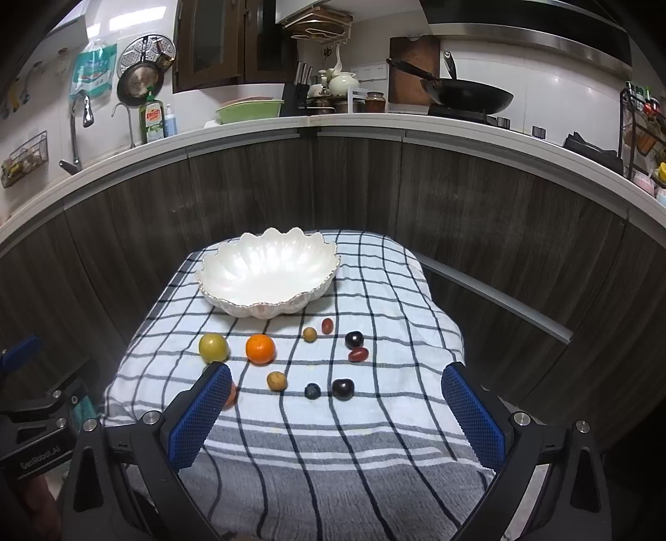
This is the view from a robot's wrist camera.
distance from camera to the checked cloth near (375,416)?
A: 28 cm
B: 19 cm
A
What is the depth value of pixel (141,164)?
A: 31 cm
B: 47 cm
B
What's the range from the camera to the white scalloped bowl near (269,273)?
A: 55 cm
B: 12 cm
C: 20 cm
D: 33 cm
A
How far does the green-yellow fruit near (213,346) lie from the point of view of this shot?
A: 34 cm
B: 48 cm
A
